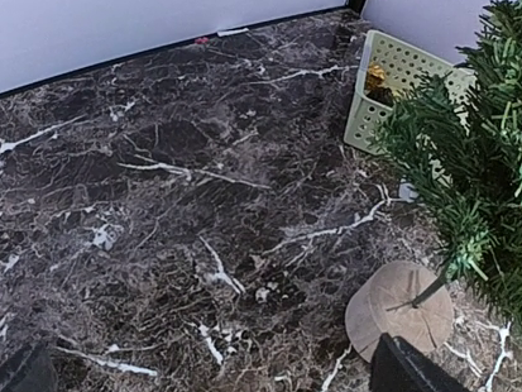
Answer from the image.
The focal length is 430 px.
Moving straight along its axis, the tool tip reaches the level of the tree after 133 millimeters.
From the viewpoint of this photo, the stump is 333 millimeters away.
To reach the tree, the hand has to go right.
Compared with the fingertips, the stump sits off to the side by 147 millimeters to the right.
